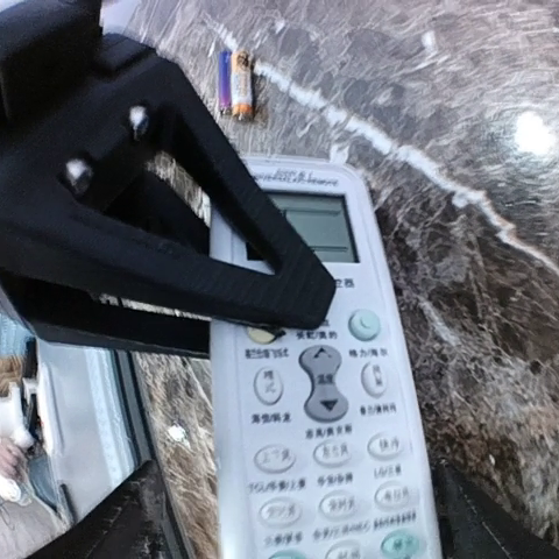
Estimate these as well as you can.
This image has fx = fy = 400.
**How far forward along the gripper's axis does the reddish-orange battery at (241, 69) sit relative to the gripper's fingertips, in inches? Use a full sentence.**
The forward offset of the reddish-orange battery at (241, 69) from the gripper's fingertips along the gripper's pointing direction is 5.9 inches.

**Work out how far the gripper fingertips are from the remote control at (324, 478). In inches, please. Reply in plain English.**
Straight-line range from the fingertips to the remote control at (324, 478): 0.8 inches.

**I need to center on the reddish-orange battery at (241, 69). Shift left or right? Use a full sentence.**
Relative to my fingers, the reddish-orange battery at (241, 69) is on my left.

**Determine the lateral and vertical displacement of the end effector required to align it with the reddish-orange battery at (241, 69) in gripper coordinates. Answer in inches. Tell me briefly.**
Move the gripper 1.1 inches left and 4.2 inches up.

